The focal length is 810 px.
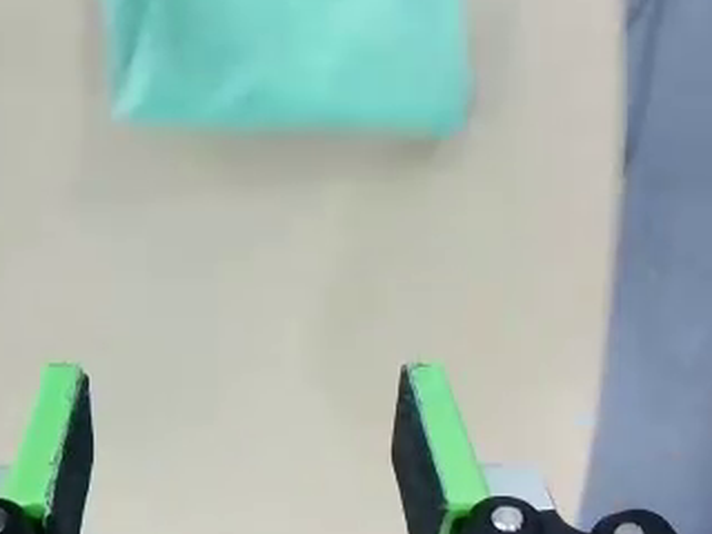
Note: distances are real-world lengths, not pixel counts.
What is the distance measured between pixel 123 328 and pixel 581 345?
0.800 feet

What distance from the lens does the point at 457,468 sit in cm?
12.4

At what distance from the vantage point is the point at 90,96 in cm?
39.1

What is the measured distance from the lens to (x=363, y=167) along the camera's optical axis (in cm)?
40.8

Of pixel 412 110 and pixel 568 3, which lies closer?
pixel 412 110

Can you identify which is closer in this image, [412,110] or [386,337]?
[412,110]

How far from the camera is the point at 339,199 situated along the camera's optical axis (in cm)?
40.8

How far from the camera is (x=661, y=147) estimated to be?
1369mm

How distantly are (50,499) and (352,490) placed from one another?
328 mm

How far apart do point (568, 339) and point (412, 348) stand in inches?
3.38

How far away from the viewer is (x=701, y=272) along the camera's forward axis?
1.393 metres

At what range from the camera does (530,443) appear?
16.87 inches

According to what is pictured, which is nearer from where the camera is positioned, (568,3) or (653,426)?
(568,3)

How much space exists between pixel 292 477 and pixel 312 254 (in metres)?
0.119

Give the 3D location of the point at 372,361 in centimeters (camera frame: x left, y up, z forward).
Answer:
(-0.9, -4.9, 41.6)

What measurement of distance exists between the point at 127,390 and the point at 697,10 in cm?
133.1

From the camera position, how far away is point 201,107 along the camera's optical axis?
13.59 inches

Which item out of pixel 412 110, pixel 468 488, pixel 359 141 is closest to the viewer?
pixel 468 488

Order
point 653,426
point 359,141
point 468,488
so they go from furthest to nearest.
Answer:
point 653,426 → point 359,141 → point 468,488

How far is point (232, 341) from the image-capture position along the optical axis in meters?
0.409

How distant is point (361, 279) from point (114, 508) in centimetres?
18.2

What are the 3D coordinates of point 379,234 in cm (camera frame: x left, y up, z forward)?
(-1.2, 1.6, 41.1)

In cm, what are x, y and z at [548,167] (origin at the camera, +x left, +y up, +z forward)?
(-10.3, 5.1, 41.8)
